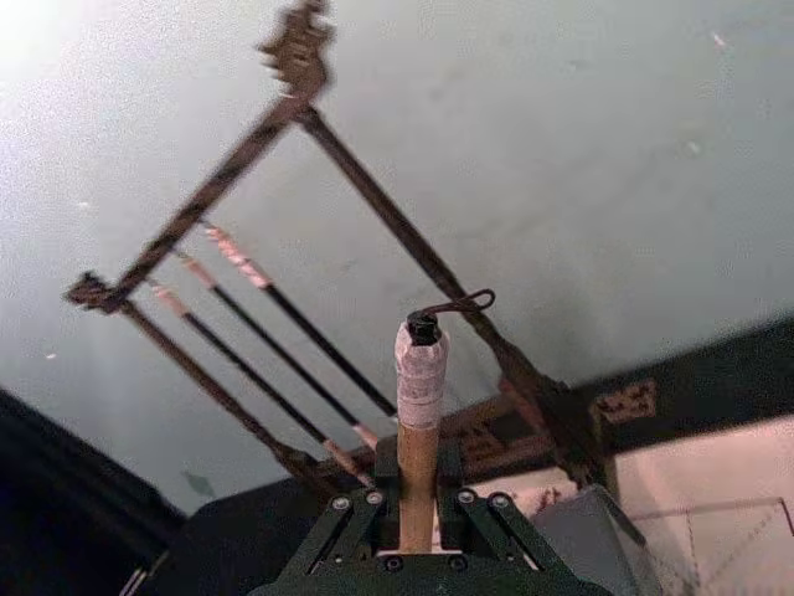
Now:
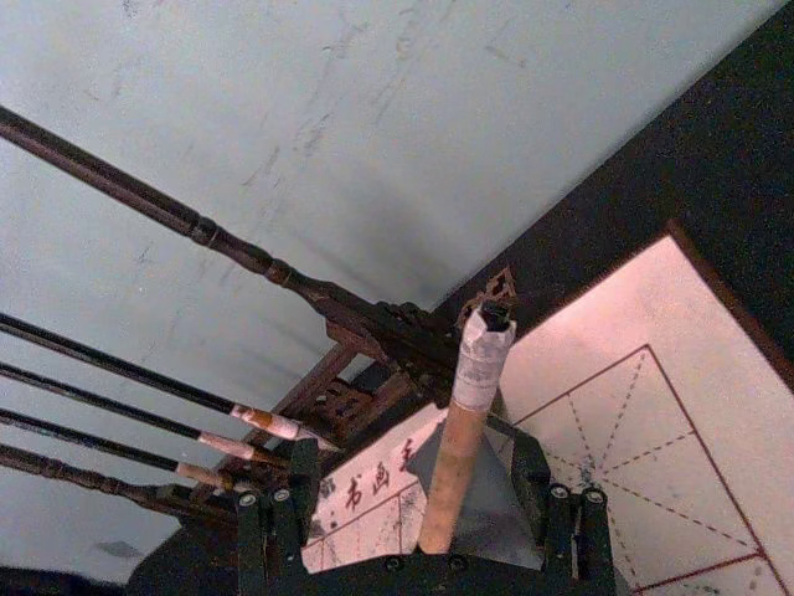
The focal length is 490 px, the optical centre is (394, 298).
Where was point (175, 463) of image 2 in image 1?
[323, 438]
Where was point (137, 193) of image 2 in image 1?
[416, 240]
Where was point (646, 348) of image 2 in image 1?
[780, 503]
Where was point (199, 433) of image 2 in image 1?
[356, 423]
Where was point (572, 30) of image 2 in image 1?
[790, 208]
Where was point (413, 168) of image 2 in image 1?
[600, 272]
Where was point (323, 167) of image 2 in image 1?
[525, 247]
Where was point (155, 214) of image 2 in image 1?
[421, 258]
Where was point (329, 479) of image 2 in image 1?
hidden
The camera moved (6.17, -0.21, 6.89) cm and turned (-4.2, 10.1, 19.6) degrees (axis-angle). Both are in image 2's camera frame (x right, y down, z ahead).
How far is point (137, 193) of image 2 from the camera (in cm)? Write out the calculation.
Same point in image 1: (416, 240)
Lens distortion: small
With the camera's turn undone = (416, 240) rotated by (4.2, -10.1, -19.6) degrees = (303, 214)
Parallax in x = 303 − 137 = 166 px
Pixels from centre = 303 − 394 = -91 px
Depth = (focal length × move right − pixels from centre × move ahead) ÷ parallax = (490 × 6.17 − (-91) × 6.89) ÷ 166 = (3023.3 − (-626.99)) ÷ 166 = 3650.29 ÷ 166 = 22.0 cm
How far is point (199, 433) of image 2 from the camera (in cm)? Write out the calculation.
Same point in image 1: (356, 423)
Lens distortion: small
With the camera's turn undone = (356, 423) rotated by (4.2, -10.1, -19.6) degrees = (309, 408)
Parallax in x = 309 − 199 = 110 px
Pixels from centre = 309 − 394 = -85 px
Depth = (focal length × move right − pixels from centre × move ahead) ÷ parallax = (490 × 6.17 − (-85) × 6.89) ÷ 110 = (3023.3 − (-585.65)) ÷ 110 = 3608.95 ÷ 110 = 32.8 cm
